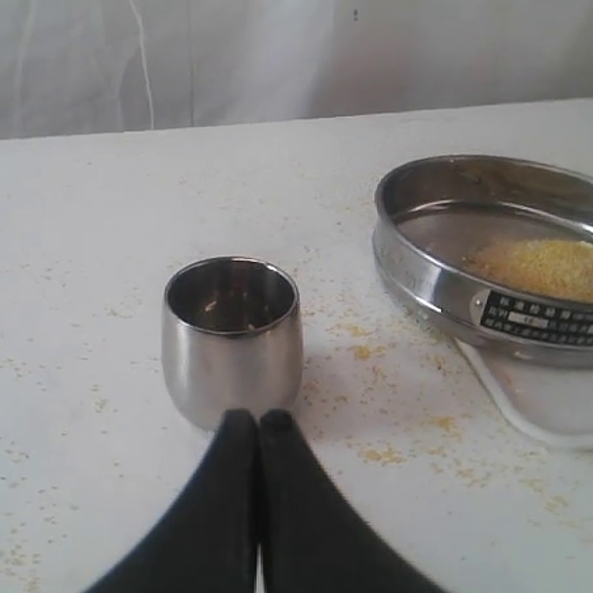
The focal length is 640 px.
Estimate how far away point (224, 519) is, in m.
0.080
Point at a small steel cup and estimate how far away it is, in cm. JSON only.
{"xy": [231, 308], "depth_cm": 34.9}
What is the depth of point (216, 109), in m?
0.787
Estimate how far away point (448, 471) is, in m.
0.312
